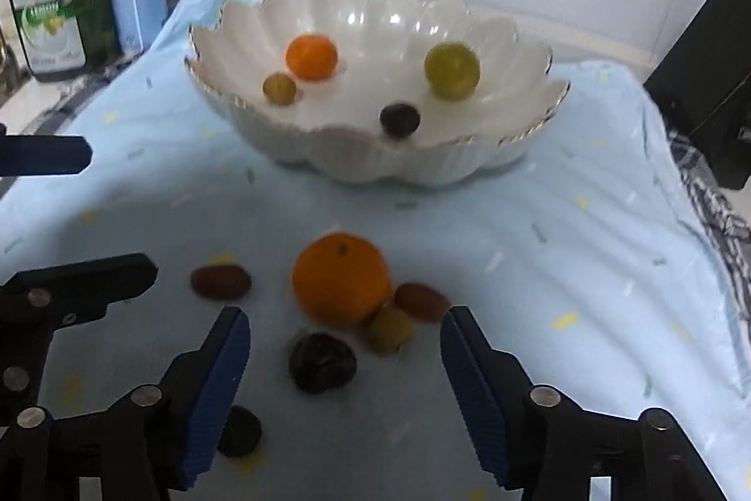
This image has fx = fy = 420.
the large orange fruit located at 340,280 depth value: 18.3 centimeters
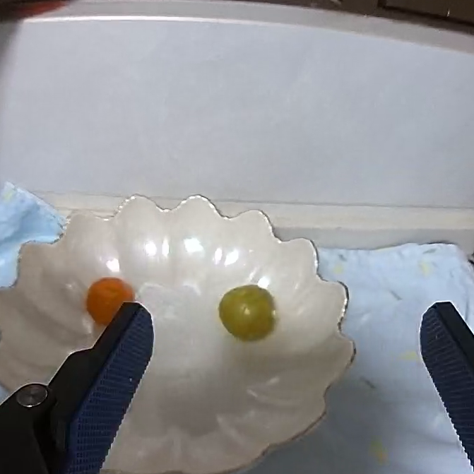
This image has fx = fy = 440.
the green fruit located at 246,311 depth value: 34.2 centimeters
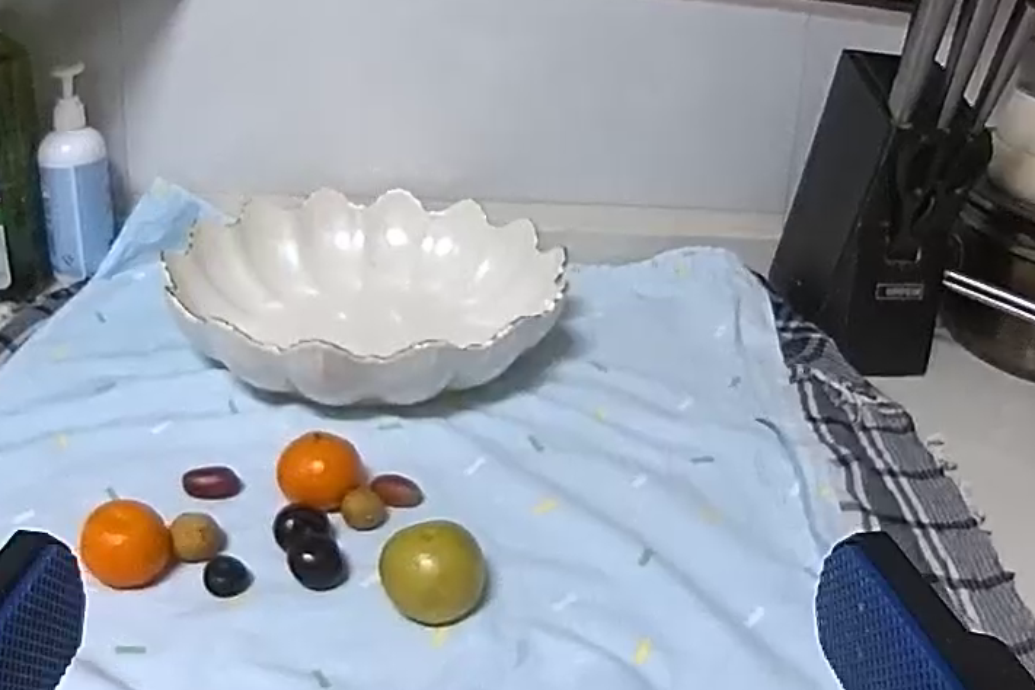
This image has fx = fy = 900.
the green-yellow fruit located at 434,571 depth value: 37.9 centimeters
